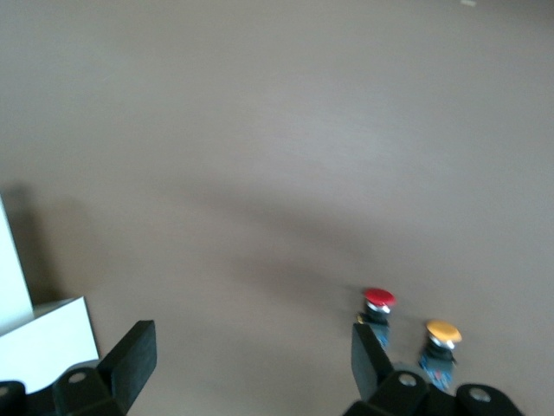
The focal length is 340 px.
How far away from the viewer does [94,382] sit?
107mm

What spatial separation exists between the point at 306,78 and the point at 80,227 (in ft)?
1.314

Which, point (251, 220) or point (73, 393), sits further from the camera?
point (251, 220)

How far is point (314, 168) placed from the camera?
0.450 meters

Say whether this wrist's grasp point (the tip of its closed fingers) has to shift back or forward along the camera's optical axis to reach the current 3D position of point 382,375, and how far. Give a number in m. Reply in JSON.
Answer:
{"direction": "back", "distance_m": 0.051}

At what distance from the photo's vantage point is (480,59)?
1.334ft

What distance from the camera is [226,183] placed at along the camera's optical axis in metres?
0.469

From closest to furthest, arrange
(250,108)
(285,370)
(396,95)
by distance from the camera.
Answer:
(396,95)
(250,108)
(285,370)

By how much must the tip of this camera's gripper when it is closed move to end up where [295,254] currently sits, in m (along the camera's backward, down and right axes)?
(-0.303, 0.003, 0.034)

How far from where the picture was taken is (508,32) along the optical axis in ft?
1.309

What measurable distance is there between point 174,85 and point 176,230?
0.669 ft

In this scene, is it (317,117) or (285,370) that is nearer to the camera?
(317,117)

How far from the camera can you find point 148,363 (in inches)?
5.59

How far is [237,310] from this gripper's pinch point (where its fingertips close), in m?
0.341

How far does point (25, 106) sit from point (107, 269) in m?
0.275

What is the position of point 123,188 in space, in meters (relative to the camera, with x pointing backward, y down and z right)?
(-0.492, -0.031, -0.230)

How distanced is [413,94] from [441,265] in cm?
22.5

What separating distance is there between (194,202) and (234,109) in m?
0.141

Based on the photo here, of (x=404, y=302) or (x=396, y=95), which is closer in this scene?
(x=396, y=95)

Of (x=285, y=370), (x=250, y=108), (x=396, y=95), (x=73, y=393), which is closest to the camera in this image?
(x=73, y=393)

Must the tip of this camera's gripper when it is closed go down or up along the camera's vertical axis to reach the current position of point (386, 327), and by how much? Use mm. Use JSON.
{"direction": "down", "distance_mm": 94}

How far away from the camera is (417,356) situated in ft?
1.508

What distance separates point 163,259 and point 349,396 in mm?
337

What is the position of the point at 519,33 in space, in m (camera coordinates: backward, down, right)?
(-0.398, -0.210, 0.288)

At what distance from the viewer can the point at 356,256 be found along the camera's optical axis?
1.494 ft

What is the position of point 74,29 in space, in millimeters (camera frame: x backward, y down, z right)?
(-475, -257, -292)

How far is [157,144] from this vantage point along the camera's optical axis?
0.477m
